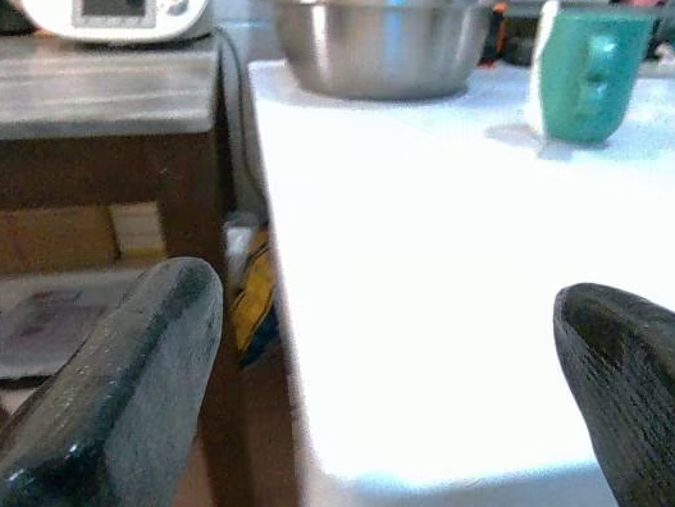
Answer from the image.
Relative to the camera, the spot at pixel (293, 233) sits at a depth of 26.7cm.
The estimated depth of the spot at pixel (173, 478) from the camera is 7.8cm.
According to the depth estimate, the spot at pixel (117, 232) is 102.1cm from the camera.
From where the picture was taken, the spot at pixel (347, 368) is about 17.8cm away.
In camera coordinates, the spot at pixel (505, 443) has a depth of 14.9cm.
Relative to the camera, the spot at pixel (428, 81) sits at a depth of 52.3cm.
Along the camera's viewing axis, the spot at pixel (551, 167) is 36.2cm out.
